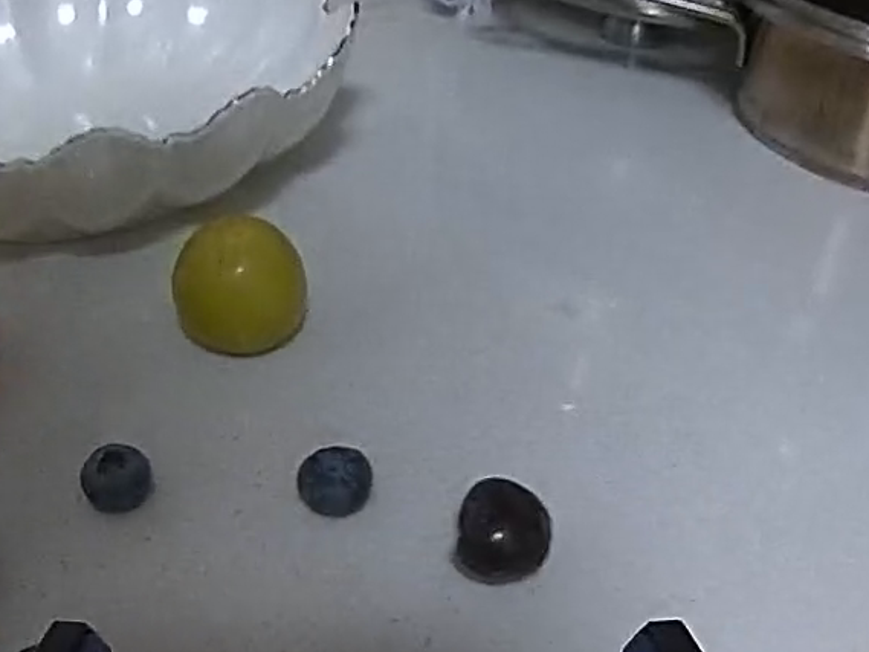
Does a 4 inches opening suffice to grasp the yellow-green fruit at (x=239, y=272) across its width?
yes

